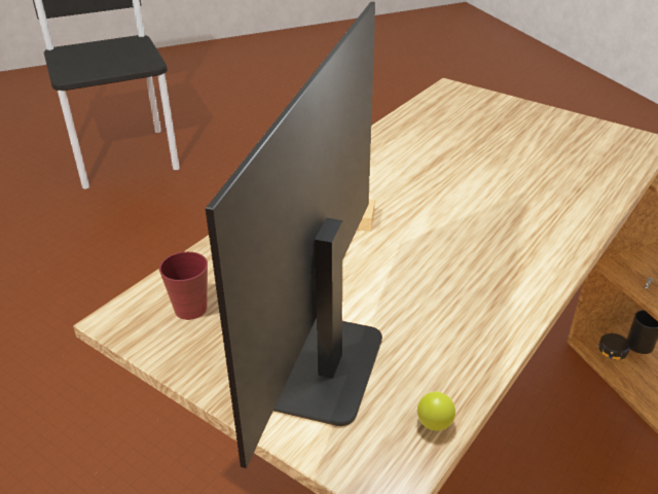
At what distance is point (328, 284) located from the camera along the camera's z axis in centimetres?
99.3

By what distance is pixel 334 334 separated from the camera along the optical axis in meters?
1.063

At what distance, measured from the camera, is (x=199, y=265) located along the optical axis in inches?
48.59

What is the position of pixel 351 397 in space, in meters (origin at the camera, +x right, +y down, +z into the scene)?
(0.034, 0.234, 1.075)

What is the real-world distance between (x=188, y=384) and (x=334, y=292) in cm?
29.7

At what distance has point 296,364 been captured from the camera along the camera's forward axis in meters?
1.132

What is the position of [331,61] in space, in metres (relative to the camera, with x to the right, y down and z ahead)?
(0.003, -0.239, 0.891)

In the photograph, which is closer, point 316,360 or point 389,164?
point 316,360

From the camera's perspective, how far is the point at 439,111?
1.903 meters

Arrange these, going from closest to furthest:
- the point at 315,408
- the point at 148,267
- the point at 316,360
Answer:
1. the point at 315,408
2. the point at 316,360
3. the point at 148,267

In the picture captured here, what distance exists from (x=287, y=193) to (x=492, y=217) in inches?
31.13

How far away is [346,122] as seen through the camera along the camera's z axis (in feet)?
3.362

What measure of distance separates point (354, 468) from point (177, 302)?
433mm

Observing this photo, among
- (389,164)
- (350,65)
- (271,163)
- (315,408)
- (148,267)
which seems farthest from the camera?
(148,267)

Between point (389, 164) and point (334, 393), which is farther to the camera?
point (389, 164)

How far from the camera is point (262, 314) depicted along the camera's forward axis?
2.596 feet

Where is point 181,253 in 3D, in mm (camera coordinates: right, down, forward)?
(-262, 12, 1230)

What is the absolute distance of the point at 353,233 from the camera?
1.199m

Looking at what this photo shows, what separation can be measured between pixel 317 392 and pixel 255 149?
1.676 ft

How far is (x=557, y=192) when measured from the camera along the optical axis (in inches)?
61.58

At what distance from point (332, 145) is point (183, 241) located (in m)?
1.695

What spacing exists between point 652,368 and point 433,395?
1285 millimetres
